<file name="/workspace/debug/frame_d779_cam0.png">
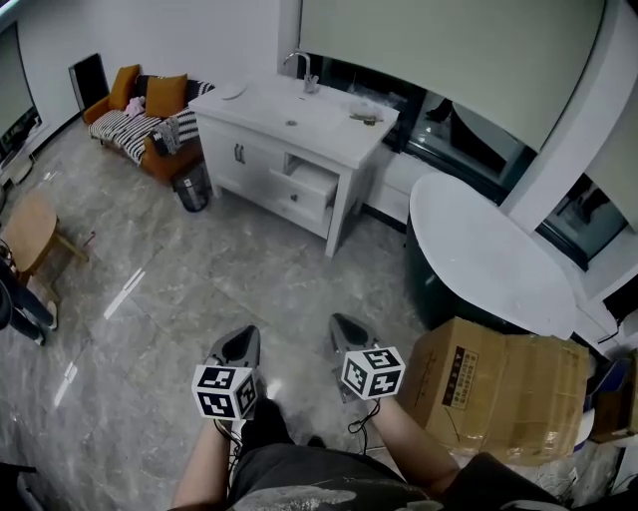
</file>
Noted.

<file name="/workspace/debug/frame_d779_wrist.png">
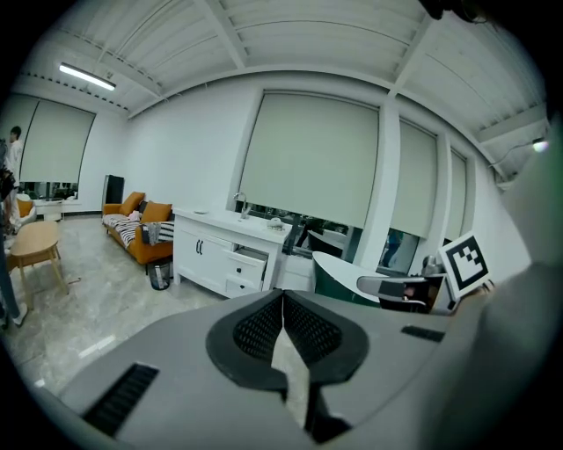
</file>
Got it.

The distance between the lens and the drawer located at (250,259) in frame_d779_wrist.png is 2.6 feet.
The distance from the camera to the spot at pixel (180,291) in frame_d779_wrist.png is 3.5 feet.
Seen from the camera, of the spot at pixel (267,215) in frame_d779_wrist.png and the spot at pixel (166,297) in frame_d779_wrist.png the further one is the spot at pixel (267,215) in frame_d779_wrist.png.
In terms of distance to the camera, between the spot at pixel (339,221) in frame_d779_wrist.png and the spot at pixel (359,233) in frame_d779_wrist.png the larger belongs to the spot at pixel (359,233) in frame_d779_wrist.png.
